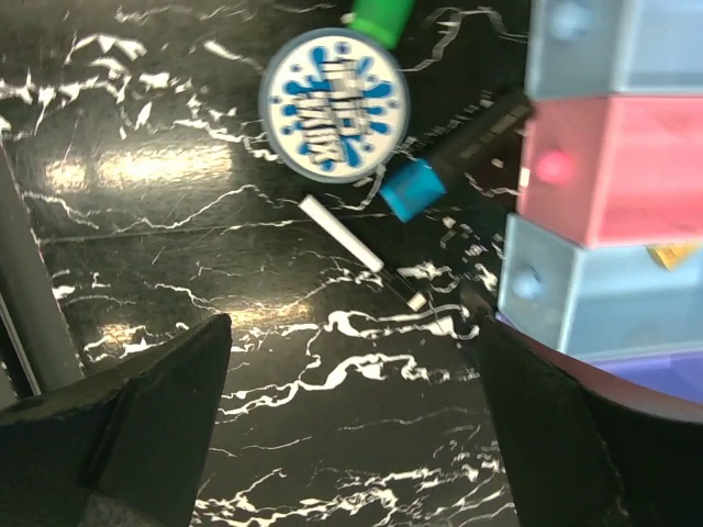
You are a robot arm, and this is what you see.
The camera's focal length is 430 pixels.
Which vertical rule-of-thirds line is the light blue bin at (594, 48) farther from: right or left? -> left
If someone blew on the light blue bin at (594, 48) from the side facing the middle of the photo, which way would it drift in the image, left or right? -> right
